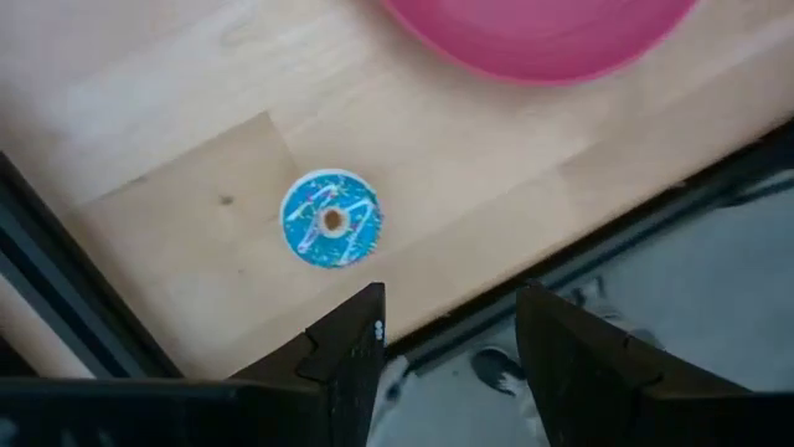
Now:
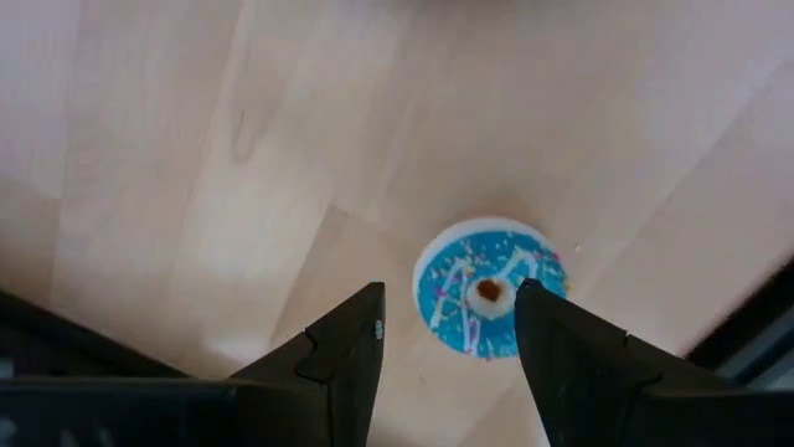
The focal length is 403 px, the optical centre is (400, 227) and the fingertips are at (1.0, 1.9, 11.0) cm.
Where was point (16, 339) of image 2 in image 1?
out of view
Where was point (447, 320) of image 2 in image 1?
[302, 219]
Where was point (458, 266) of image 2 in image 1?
[329, 187]
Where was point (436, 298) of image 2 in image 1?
[303, 201]
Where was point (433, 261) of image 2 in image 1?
[316, 176]
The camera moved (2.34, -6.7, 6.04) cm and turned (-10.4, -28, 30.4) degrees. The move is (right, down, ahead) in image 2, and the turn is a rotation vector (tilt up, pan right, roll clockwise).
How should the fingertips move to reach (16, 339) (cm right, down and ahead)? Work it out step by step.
Same point in image 1: out of view, so can't triangulate
Depth ≈ 17.5 cm
Right of the camera ≈ -16.9 cm
Down from the camera ≈ 4.9 cm
Offset = (right, down, depth) − fingertips = (-16.9, 4.9, 17.5) − (1.0, 1.9, 11.0) = (-17.9, 3.0, 6.5) cm
Between the fingers? no
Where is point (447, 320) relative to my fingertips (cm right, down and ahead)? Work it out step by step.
Same point in image 1: (302, 219)
Lens distortion: small
Corrected for the turn = (302, 219) rotated by (10.4, 28, -30.4) degrees = (484, 146)
Parallax in y = 146 − 320 = -174 px
Pixels from centre = 146 − 227 = -81 px
Depth = (focal length × move down − pixels from centre × move ahead) ÷ parallax = (403 × (-6.7) − (-81) × 6.04) ÷ (-174) = (-2700.1 − (-489.24)) ÷ (-174) = -2210.86 ÷ (-174) = 12.7 cm
Right of the camera = (x − centre x) × depth ÷ focal length = (447 − 400) × 12.7 ÷ 403 = 1.5 cm
Down from the camera = (y − centre y) × depth ÷ focal length = (320 − 227) × 12.7 ÷ 403 = 2.9 cm
Offset = (right, down, depth) − fingertips = (1.5, 2.9, 12.7) − (1.0, 1.9, 11.0) = (0.5, 1.0, 1.7) cm
Between the fingers? maybe
